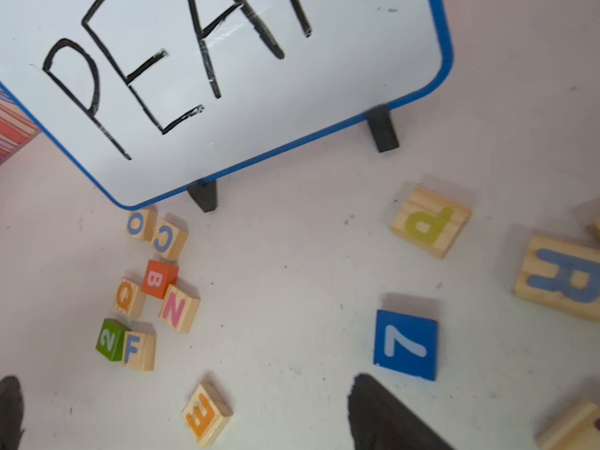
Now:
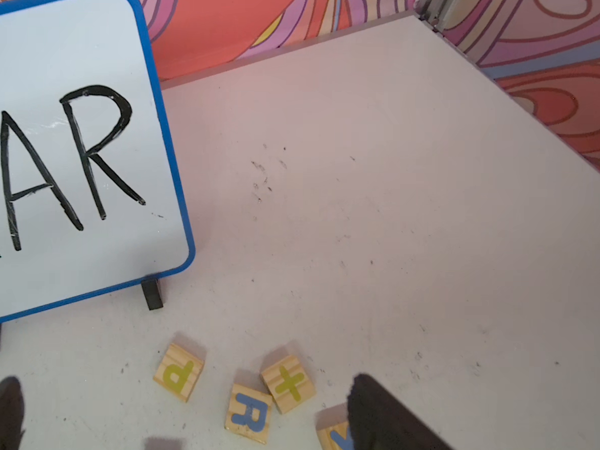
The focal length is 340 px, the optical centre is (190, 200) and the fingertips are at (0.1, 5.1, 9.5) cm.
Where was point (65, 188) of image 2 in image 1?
[257, 4]
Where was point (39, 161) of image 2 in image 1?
out of view
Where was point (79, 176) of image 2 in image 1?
out of view
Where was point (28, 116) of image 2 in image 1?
out of view
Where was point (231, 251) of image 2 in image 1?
[521, 54]
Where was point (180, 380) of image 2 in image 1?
[433, 230]
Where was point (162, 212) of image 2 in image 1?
[395, 3]
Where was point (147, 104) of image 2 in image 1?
out of view
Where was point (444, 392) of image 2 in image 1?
out of view
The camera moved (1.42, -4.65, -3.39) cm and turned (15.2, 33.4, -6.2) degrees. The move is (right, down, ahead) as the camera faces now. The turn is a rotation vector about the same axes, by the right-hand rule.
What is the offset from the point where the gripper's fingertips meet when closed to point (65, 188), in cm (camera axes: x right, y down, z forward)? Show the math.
Match in image 1: (257, 4)
Lens distortion: small, but non-square pixels can throw off triangulation
Depth: about 25.1 cm
Right of the camera = (x - centre x) * depth / focal length = (65 - 190) * 25.1 / 340 = -9.2 cm
Down from the camera = (y - centre y) * depth / focal length = (188 - 200) * 25.1 / 340 = -0.9 cm
From the fingertips = (right, down, depth) - fingertips = (-9.2, -0.9, 25.1) - (0.1, 5.1, 9.5) = (-9.3, -6.0, 15.6) cm
Is that point where the fingertips would close? no
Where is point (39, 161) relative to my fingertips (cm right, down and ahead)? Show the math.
Match in image 1: out of view, so can't triangulate
Depth: about 23.8 cm
Right of the camera = (x - centre x) * depth / focal length = (39 - 190) * 23.8 / 340 = -10.6 cm
Down from the camera = (y - centre y) * depth / focal length = (161 - 200) * 23.8 / 340 = -2.7 cm
From the fingertips = (right, down, depth) - fingertips = (-10.6, -2.7, 23.8) - (0.1, 5.1, 9.5) = (-10.7, -7.8, 14.3) cm
Is that point where the fingertips would close? no
